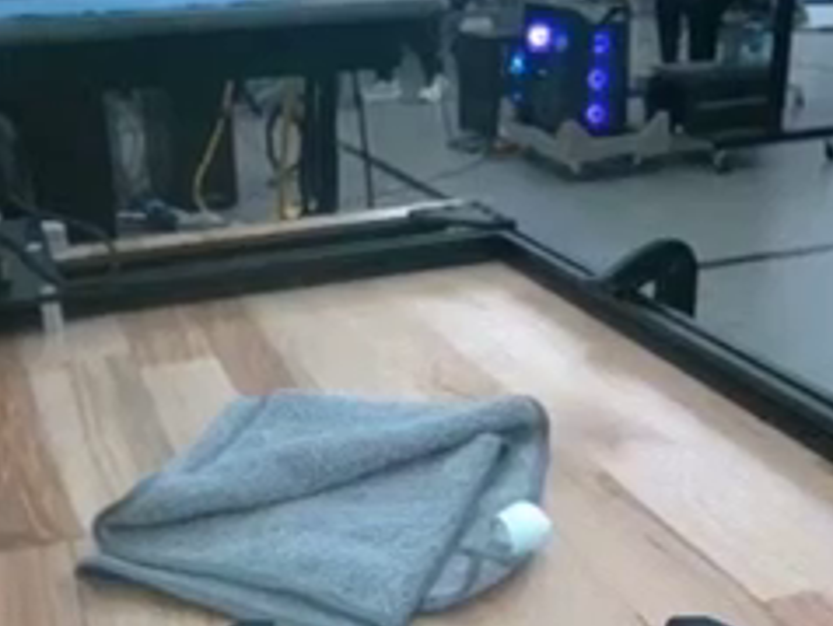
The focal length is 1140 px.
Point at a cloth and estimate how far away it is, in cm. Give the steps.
Pixel: (306, 526)
Edge pixels: (104, 513), (493, 526)
Apparent size = √((493 − 104)² + (526 − 513)²) = 389 px
Physical size ≈ 15.1 cm
Distance = focal length × physical size ÷ apparent size = 1140 × 15.1 ÷ 389 = 44.3 cm
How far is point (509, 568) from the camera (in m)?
0.421
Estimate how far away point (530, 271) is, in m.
0.765
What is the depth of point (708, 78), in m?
4.609
